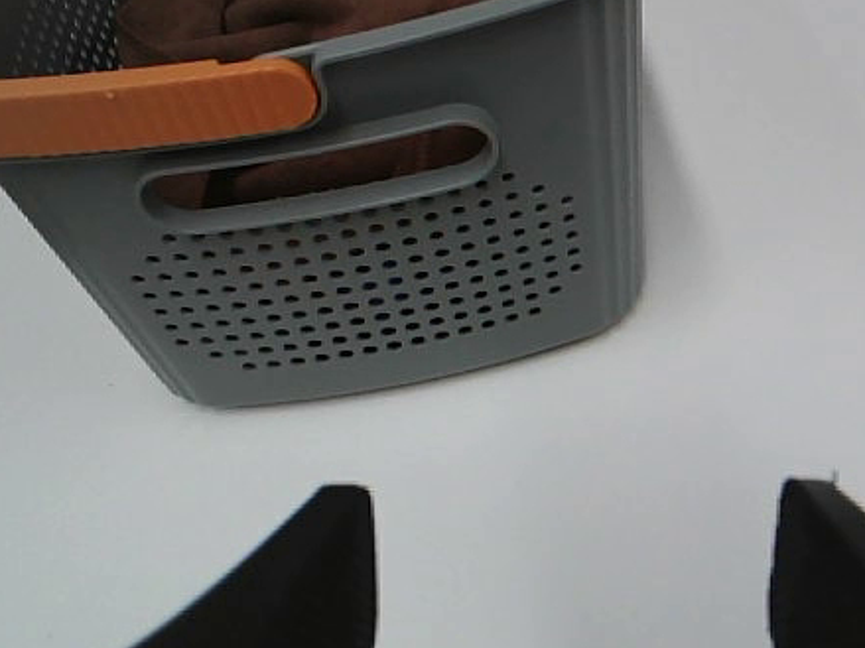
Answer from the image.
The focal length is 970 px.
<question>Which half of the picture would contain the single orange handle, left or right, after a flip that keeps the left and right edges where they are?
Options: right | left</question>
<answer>left</answer>
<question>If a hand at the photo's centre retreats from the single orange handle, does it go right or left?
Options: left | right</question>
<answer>right</answer>
